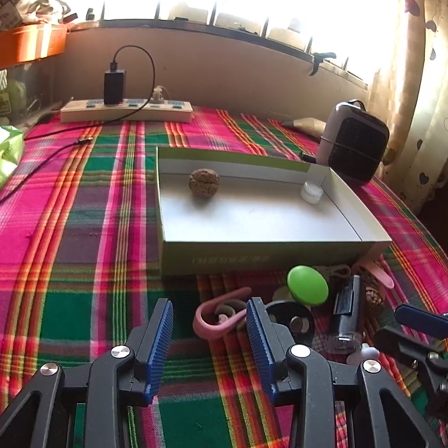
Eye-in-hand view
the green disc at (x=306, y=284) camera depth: 15.7 centimeters
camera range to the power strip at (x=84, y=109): 35.6 centimeters
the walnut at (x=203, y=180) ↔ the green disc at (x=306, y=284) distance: 13.8 centimeters
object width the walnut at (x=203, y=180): 3.0 centimeters
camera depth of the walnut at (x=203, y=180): 23.3 centimeters
